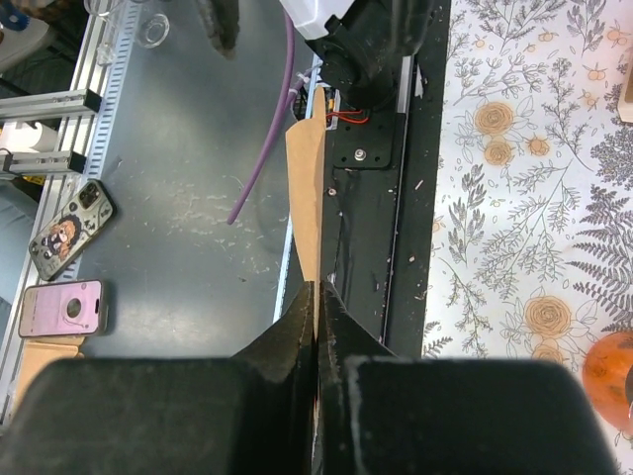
camera-nearest of the spot at (360, 227) and the spot at (145, 248): The spot at (360, 227)
range delta the spot at (248, 291) minus the spot at (535, 116): 69 millimetres
the spot at (164, 350) depth estimate: 500 millimetres
lens-to-spot at (34, 288) distance: 583 millimetres
direct distance the spot at (360, 227)–the spot at (535, 116): 220 millimetres
the spot at (577, 283) z-depth: 366 millimetres
